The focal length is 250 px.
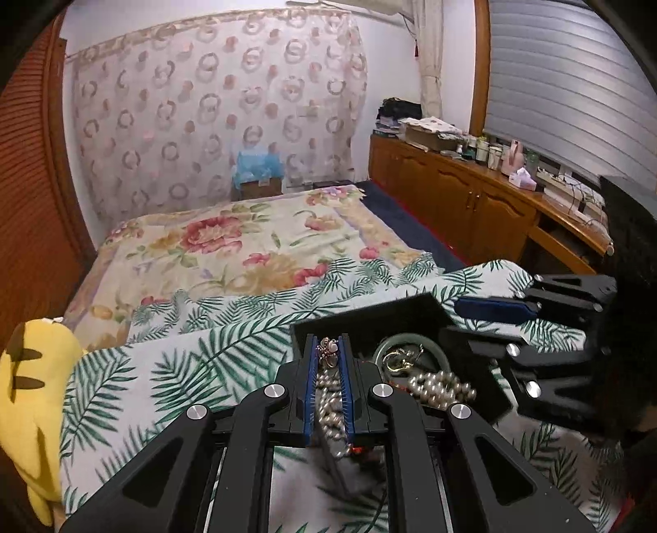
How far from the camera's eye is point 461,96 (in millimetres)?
1356

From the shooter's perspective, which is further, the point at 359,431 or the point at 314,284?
the point at 314,284

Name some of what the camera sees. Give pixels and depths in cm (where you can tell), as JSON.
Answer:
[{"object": "black box", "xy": [370, 324], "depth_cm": 20.5}, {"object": "leaf-print cover", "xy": [164, 369], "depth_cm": 19.8}, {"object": "small pearl earring", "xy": [329, 354]}]

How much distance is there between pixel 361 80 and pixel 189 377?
2.223 metres

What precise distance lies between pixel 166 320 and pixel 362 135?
2041mm

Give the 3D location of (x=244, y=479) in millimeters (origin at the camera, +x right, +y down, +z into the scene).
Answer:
(-19, 46, 42)

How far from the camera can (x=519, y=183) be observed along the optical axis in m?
0.978

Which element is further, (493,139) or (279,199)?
(493,139)

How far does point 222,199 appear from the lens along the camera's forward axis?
1.786m

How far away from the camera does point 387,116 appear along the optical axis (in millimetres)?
1735

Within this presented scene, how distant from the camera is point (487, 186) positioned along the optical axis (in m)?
1.118

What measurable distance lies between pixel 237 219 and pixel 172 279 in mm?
434

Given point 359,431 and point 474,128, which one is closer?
point 359,431

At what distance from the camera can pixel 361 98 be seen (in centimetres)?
167.2

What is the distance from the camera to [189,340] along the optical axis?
226 millimetres

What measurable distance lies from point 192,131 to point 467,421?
1987 millimetres

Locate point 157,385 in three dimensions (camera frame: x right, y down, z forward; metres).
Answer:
(-0.162, 0.101, 0.184)

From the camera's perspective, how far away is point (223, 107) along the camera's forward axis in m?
1.375
